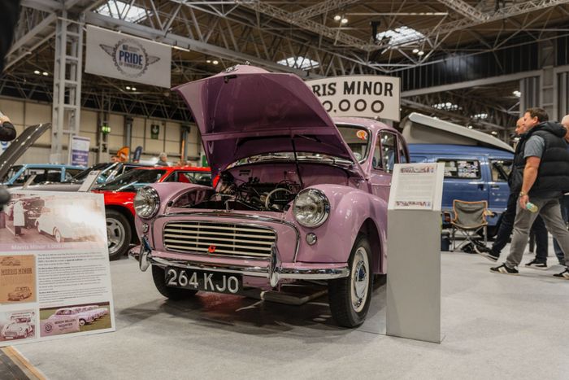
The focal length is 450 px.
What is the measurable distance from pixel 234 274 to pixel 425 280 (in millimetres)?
1247

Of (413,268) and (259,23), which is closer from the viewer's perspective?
(413,268)

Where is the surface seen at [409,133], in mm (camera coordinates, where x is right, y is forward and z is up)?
(2625, 9453, 1197)

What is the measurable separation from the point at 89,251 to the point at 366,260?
1913 millimetres

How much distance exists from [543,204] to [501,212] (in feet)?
13.4

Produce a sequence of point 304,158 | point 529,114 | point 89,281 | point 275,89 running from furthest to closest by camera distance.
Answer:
point 529,114 > point 304,158 > point 275,89 > point 89,281

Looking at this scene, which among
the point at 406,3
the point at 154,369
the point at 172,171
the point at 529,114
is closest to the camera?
the point at 154,369

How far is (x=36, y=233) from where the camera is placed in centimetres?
269

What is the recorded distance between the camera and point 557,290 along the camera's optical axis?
4598mm

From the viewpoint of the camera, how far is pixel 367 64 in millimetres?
19156

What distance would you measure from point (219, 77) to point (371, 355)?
221 centimetres

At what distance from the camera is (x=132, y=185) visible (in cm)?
625

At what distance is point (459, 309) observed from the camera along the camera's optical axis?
380cm

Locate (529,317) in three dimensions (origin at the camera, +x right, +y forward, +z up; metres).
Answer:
(1.95, 3.57, -1.01)

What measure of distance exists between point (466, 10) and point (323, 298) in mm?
12250

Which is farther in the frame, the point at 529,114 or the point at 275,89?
the point at 529,114

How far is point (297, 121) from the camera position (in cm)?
376

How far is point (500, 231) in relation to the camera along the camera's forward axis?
5.93 metres

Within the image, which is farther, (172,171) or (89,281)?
(172,171)

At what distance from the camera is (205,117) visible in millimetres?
3996

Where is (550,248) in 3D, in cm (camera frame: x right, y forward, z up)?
(487, 821, -107)

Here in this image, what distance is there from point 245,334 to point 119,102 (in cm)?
3096

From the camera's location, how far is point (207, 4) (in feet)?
45.2
